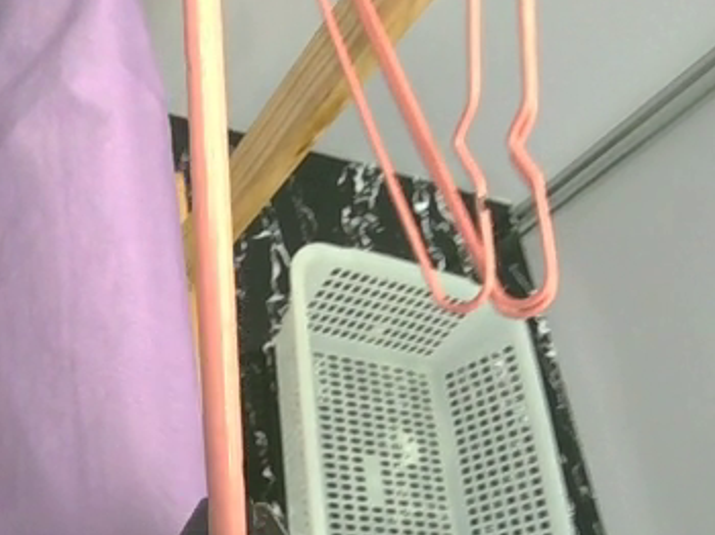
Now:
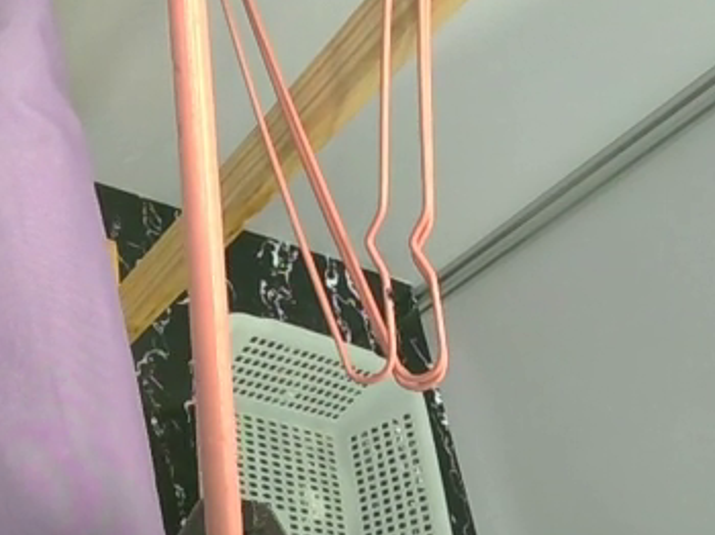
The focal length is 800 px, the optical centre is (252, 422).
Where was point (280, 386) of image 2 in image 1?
[367, 322]
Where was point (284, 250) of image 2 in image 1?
[368, 173]
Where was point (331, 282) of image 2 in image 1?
[421, 207]
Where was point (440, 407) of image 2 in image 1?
[545, 337]
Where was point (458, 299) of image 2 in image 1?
[567, 214]
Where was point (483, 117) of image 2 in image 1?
[591, 2]
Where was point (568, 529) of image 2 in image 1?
[695, 468]
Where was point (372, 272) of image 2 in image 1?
[466, 191]
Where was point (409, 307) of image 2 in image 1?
[508, 229]
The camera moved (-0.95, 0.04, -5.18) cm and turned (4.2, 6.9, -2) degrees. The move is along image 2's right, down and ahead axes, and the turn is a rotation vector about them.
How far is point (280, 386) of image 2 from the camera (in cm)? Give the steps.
In image 1: (367, 322)
Lens distortion: small
Without the rotation = (367, 322) rotated by (-4.2, -6.9, 2) degrees = (272, 384)
Disparity in x = 272 − 280 = -8 px, too small to triangulate
Depth ≈ 83.5 cm
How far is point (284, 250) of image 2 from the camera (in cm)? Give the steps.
In image 1: (368, 173)
Lens distortion: small
Without the rotation = (368, 173) rotated by (-4.2, -6.9, 2) degrees = (277, 241)
Disparity in y = 241 − 250 = -9 px, too small to triangulate
Depth ≈ 100.5 cm
